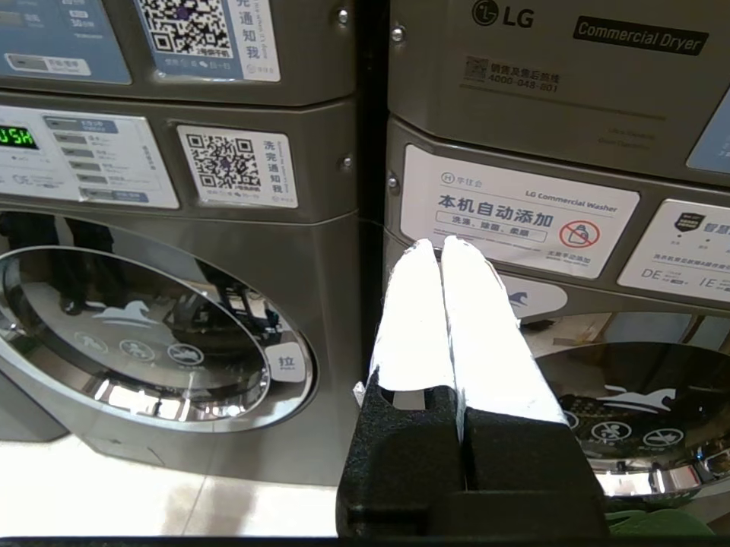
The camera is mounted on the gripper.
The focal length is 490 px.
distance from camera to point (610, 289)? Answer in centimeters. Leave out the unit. 45
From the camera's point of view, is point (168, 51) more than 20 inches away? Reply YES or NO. NO
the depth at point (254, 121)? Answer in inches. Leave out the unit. 17
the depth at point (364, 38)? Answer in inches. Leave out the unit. 16
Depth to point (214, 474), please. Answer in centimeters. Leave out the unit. 116
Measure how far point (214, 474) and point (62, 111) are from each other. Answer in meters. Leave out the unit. 0.94
